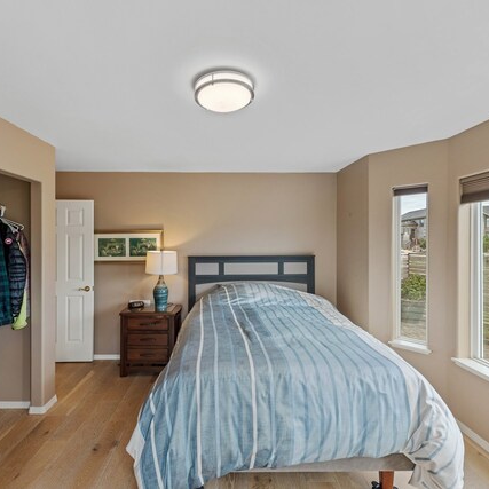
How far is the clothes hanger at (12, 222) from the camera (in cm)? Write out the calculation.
Opposite edges: (0, 207), (23, 231)
Actual size ≈ 28.3 cm
Apparent size = √((23 − 0)² + (231 − 207)²) = 33 px
Focal length ≈ 290 px
Depth = focal length × actual size ÷ apparent size = 290 × 28.3 ÷ 33 = 248.7 cm
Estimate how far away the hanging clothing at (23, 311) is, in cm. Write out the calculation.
Opposite edges: (27, 289), (13, 329)
Actual size ≈ 34.7 cm
Apparent size = √((27 − 13)² + (329 − 289)²) = 42 px
Depth = focal length × actual size ÷ apparent size = 290 × 34.7 ÷ 42 = 239.6 cm
